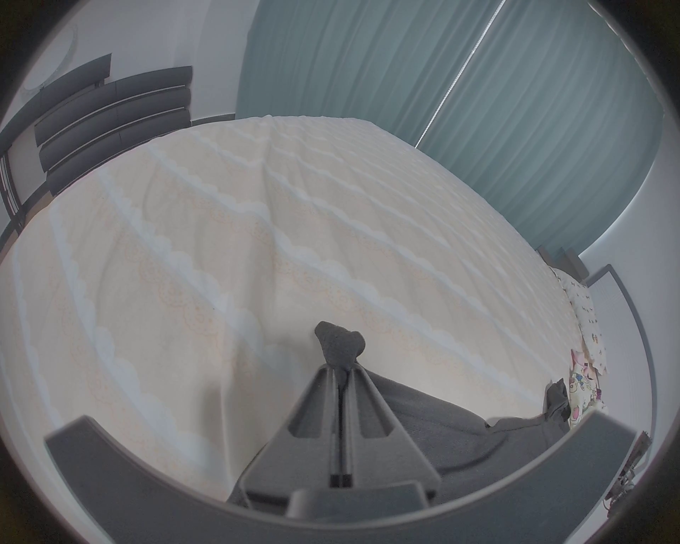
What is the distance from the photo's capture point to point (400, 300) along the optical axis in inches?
6.04

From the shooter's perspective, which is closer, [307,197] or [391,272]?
[391,272]

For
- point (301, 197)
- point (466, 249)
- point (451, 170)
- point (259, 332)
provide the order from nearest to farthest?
1. point (259, 332)
2. point (301, 197)
3. point (466, 249)
4. point (451, 170)

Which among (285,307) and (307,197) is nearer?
(285,307)

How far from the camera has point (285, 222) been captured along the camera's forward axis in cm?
16.0

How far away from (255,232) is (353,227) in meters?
0.099

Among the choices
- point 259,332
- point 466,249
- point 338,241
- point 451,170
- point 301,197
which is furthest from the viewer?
point 451,170

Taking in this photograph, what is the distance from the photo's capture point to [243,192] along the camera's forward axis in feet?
0.532

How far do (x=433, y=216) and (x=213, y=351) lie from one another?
34.2 cm

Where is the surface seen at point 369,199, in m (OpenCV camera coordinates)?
(0.041, -0.098, 0.240)

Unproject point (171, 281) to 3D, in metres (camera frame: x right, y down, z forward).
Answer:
(-0.110, 0.006, 0.095)

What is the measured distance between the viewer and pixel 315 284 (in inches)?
5.26

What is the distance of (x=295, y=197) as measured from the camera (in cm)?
18.8

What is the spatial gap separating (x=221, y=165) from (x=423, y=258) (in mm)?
266

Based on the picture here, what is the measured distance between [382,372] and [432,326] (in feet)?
0.225

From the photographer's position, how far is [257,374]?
8.6cm

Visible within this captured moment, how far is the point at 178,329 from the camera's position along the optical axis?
8.2 cm

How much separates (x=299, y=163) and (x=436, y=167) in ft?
2.401

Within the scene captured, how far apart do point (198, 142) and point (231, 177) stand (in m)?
0.126

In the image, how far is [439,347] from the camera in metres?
0.138

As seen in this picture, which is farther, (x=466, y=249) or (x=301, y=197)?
(x=466, y=249)

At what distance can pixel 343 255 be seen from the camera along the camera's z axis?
16.0 cm

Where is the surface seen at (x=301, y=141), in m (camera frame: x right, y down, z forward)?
(-0.072, -0.247, 0.300)
